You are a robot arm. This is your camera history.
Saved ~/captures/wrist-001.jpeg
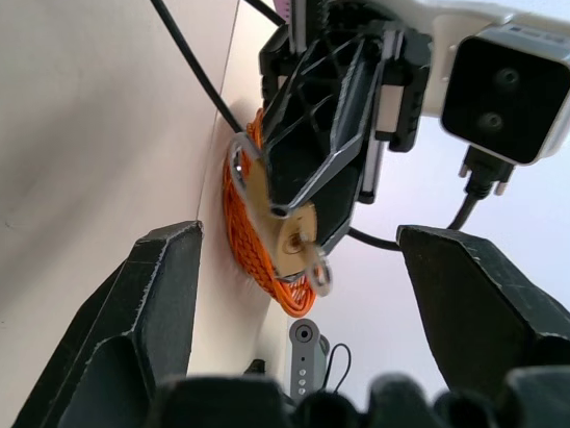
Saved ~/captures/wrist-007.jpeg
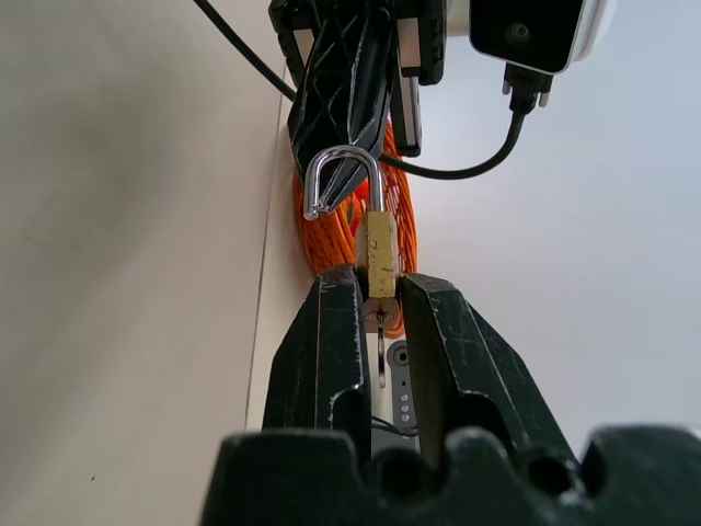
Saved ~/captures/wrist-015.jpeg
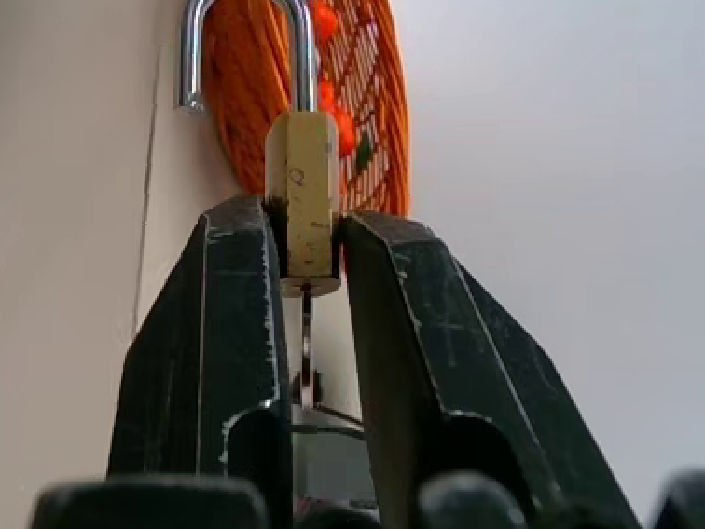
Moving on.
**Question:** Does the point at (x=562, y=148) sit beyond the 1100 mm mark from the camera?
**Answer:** No

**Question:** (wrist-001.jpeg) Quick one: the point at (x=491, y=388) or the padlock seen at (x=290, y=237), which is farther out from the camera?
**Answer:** The padlock seen at (x=290, y=237)

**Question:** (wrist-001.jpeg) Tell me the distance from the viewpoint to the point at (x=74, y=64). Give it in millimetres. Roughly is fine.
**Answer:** About 221 mm

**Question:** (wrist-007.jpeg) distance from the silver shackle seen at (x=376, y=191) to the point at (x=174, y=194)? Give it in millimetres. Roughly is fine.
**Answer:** About 189 mm

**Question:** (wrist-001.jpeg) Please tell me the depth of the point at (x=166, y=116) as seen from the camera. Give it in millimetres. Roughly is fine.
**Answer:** About 319 mm

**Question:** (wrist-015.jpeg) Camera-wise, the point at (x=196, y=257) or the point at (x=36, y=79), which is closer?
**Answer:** The point at (x=196, y=257)

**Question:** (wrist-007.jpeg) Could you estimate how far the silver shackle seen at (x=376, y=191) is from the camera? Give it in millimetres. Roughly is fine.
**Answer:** About 124 mm

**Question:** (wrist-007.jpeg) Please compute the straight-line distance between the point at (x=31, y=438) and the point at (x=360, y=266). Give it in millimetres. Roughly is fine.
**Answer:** About 158 mm

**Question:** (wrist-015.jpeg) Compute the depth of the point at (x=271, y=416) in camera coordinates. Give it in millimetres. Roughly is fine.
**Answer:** About 64 mm

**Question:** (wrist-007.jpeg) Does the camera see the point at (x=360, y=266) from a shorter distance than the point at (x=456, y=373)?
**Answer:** No

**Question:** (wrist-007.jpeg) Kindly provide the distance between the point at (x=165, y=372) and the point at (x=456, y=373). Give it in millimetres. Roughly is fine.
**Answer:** About 217 mm

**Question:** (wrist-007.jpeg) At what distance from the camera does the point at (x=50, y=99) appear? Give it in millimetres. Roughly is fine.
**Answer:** About 199 mm

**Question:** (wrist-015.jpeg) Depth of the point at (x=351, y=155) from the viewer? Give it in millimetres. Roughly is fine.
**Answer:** About 540 mm

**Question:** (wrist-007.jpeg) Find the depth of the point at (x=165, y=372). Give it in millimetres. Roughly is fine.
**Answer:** About 241 mm

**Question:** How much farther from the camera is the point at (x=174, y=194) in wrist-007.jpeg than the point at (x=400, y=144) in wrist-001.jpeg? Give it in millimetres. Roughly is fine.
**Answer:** 109 mm

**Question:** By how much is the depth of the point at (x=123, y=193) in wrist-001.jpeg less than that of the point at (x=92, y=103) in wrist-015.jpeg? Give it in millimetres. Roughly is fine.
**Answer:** 47 mm

